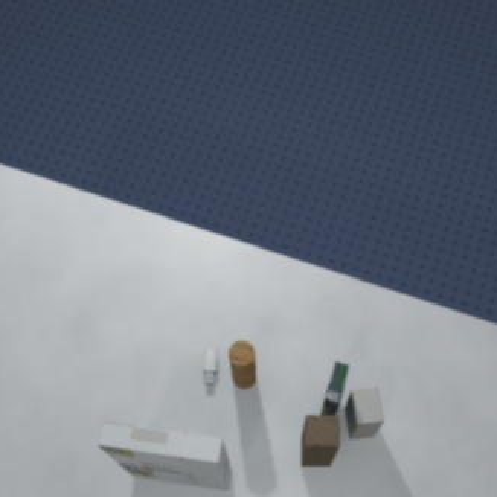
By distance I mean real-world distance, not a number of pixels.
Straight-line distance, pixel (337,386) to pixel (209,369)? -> 0.159 meters
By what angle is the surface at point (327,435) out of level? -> 0 degrees
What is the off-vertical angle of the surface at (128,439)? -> 90 degrees
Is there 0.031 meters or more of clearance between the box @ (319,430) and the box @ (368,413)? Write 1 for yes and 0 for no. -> 0
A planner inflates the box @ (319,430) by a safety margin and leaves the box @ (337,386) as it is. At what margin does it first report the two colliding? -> 0.009 meters
